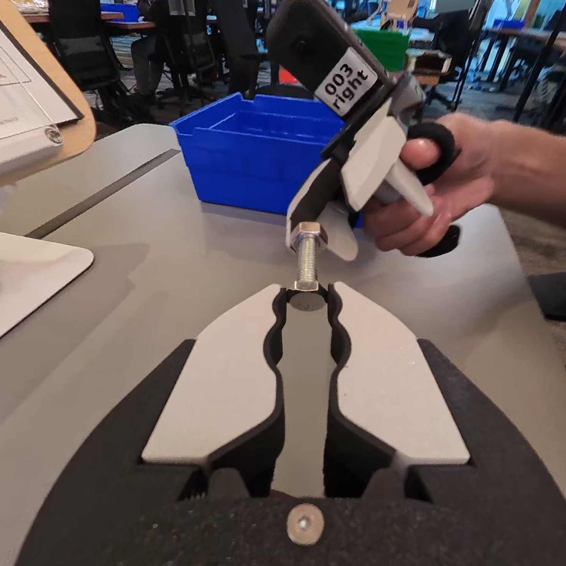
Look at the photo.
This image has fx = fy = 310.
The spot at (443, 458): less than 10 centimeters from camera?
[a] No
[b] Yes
[b] Yes
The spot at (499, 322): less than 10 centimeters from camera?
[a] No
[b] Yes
[a] No
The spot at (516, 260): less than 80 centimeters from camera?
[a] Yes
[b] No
[a] Yes
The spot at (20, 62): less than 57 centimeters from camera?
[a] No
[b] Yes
[b] Yes
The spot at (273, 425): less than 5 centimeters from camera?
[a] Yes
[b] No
[b] No
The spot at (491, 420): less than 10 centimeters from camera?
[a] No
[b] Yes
[b] Yes
